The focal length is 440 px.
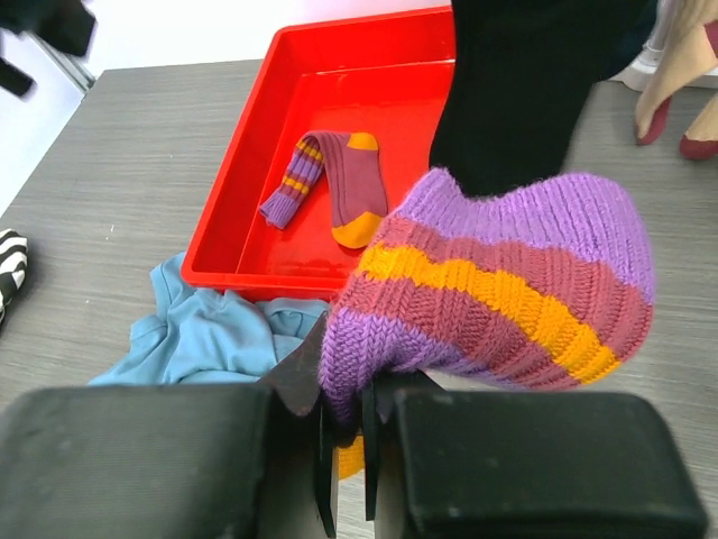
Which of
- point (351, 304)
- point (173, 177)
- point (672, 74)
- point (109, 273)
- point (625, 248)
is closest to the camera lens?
point (351, 304)

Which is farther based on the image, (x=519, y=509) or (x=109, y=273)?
(x=109, y=273)

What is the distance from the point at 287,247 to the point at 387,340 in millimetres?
473

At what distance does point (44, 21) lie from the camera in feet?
0.571

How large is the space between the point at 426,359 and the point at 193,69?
86.8cm

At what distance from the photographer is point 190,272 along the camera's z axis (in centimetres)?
47.1

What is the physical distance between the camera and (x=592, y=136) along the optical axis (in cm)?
53.1

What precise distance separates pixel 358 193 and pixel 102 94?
62.4 cm

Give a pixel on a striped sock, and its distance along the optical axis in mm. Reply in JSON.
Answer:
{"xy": [494, 281], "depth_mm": 104}

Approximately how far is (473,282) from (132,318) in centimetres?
55.8

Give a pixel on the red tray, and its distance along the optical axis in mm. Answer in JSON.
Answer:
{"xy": [240, 181], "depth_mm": 560}

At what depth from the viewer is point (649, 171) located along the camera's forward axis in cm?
49.1

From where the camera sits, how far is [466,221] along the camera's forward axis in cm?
11.5

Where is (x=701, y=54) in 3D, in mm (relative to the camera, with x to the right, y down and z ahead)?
(313, -197, 400)

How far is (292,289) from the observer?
0.439 m

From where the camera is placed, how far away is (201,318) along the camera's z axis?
0.483 metres

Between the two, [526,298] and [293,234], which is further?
[293,234]

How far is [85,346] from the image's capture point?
55.4 cm

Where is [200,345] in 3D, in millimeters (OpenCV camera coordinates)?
(-167, 79, 457)
